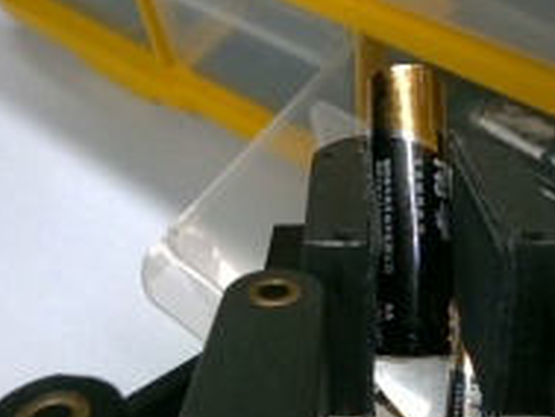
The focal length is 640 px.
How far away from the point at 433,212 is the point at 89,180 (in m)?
0.268

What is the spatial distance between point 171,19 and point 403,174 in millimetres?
233

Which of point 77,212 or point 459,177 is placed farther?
point 77,212

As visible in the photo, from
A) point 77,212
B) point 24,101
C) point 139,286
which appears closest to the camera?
point 139,286

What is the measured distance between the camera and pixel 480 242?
72 mm

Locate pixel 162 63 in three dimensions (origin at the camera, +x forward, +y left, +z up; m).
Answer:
(0.326, 0.057, 0.074)

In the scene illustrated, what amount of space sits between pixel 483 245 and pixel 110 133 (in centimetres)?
29.7

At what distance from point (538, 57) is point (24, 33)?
328 mm

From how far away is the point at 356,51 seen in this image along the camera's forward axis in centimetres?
21.4

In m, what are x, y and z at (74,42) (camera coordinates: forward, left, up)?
(0.354, 0.108, 0.091)

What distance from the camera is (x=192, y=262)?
0.184 metres

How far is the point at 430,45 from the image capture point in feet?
0.626

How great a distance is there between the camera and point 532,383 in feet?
0.230

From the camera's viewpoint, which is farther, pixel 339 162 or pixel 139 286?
pixel 139 286

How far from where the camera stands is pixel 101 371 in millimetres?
273

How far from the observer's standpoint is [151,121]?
34.4cm

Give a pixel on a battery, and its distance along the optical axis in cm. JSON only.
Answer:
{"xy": [406, 209], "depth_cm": 8.7}

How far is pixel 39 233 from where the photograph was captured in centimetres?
31.5
